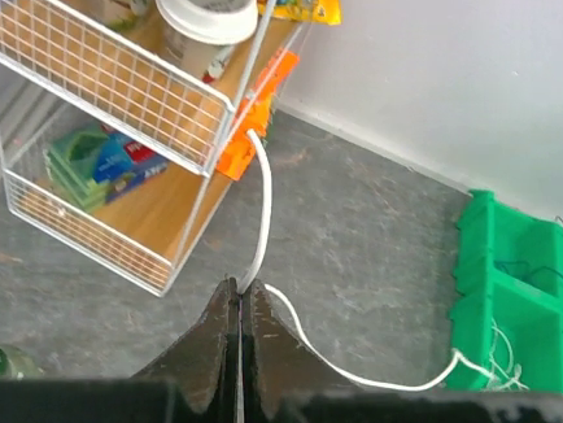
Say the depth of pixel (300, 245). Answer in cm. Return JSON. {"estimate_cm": 67.1}
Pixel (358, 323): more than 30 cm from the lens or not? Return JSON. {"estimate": true}
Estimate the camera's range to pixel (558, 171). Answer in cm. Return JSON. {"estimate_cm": 81.5}
